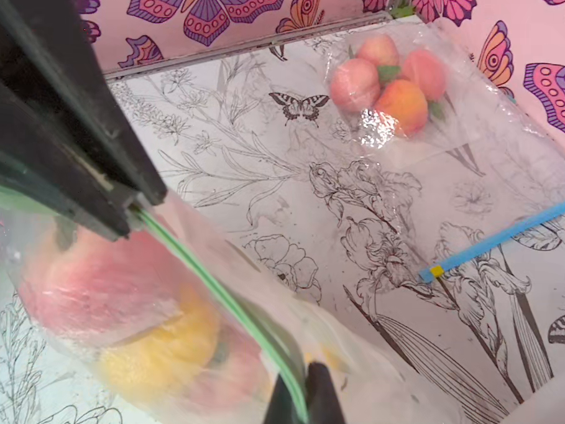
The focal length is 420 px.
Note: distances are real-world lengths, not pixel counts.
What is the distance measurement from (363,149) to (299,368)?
1.612 feet

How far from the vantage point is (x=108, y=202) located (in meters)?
0.112

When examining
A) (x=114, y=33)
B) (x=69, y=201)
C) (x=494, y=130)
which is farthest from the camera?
(x=114, y=33)

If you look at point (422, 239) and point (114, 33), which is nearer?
point (422, 239)

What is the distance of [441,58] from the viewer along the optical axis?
0.673 meters

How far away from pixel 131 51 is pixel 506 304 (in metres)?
0.629

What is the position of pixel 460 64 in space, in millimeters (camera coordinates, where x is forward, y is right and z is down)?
(665, 300, -232)

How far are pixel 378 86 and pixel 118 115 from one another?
0.494m

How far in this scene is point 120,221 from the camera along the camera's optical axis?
0.115 m

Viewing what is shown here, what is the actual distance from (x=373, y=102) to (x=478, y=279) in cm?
24.4

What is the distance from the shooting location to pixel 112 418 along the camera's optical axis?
388mm

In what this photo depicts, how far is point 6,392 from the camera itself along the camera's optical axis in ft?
1.298

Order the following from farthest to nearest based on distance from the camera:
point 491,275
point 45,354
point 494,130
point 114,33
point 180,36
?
point 180,36, point 114,33, point 494,130, point 491,275, point 45,354

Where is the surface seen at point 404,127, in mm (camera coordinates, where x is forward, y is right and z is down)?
(538, 163, -106)

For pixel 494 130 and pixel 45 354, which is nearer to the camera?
pixel 45 354

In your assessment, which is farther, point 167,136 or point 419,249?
point 167,136

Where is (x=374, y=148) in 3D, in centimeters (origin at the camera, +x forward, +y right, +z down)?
(55.9, 12.6, -8.2)

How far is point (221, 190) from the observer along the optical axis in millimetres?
513

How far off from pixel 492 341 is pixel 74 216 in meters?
0.431

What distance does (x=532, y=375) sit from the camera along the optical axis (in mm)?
417

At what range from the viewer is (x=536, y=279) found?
1.537 feet

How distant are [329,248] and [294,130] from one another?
0.175 m

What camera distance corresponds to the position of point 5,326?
0.423m
